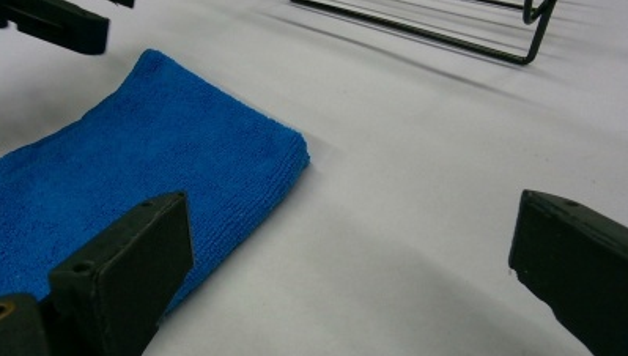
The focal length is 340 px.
Comparing point (x=21, y=268) with point (x=30, y=197), the object at greater depth is point (x=30, y=197).
Point (x=162, y=109) has a depth from the camera of 0.213 metres.
Measured from the camera, the closer of point (x=233, y=140) and point (x=30, y=65) is point (x=233, y=140).
